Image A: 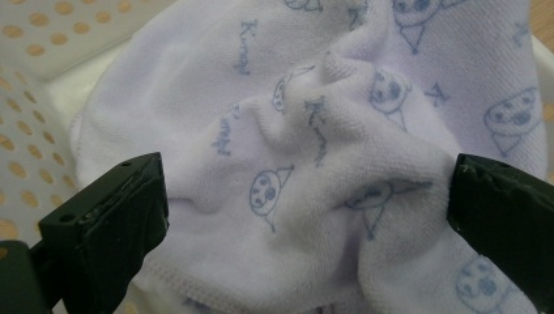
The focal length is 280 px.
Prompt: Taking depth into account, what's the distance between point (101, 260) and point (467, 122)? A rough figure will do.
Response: 5 in

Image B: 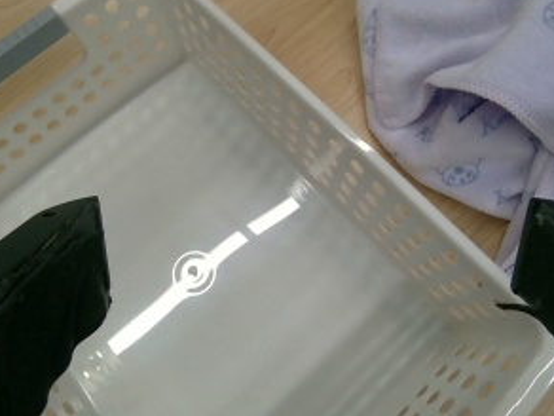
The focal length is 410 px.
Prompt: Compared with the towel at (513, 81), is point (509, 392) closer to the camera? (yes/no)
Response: yes

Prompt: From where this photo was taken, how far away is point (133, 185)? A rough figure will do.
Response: 11 in

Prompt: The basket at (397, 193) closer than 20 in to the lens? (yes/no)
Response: yes

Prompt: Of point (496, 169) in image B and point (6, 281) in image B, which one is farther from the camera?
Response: point (496, 169) in image B

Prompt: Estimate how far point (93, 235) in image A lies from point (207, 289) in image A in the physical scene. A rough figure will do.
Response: 2 in

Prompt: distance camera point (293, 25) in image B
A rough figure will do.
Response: 12 in

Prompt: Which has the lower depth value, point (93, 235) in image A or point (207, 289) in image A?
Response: point (93, 235) in image A

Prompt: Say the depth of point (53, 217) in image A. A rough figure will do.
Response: 2 in

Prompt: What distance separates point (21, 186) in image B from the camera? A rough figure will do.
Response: 11 in

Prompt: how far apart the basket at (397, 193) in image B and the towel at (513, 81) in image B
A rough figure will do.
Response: 3 in

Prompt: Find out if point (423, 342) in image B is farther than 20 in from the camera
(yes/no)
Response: no

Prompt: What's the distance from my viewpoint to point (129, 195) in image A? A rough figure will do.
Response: 3 in

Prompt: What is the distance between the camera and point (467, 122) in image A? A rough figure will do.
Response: 4 in

